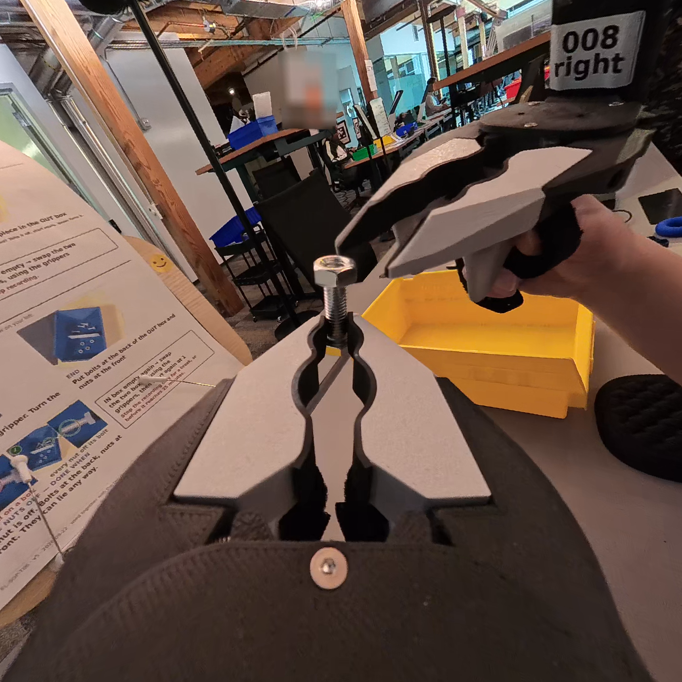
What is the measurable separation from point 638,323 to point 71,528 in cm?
48.6

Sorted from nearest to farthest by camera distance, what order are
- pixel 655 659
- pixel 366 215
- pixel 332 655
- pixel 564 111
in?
1. pixel 332 655
2. pixel 366 215
3. pixel 564 111
4. pixel 655 659

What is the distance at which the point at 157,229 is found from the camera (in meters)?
4.312

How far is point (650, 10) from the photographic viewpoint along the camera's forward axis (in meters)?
0.137

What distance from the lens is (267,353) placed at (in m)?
0.107

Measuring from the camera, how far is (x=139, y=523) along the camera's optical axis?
59mm

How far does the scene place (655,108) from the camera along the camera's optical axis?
147.0 centimetres

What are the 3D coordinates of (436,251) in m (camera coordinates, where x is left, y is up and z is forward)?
(-0.036, 0.033, 0.120)

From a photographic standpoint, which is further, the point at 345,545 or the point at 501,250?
the point at 501,250

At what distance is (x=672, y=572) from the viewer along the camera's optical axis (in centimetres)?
23.7

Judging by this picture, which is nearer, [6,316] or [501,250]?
[501,250]

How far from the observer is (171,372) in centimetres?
36.5

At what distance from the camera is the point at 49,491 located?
272 mm

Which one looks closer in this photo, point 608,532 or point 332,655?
point 332,655

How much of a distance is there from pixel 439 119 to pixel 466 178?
18.896 feet

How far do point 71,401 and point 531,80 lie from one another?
195.3 centimetres

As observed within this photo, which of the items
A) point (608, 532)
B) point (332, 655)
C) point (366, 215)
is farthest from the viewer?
point (608, 532)

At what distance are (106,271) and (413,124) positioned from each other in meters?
5.492

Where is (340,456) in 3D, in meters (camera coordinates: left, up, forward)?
(0.000, -0.157, 0.429)

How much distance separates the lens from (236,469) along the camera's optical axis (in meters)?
0.069

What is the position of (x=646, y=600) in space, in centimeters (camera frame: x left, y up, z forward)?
(-22.2, -18.9, 23.0)

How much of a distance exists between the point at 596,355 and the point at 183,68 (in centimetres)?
651.3

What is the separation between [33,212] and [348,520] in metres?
0.460
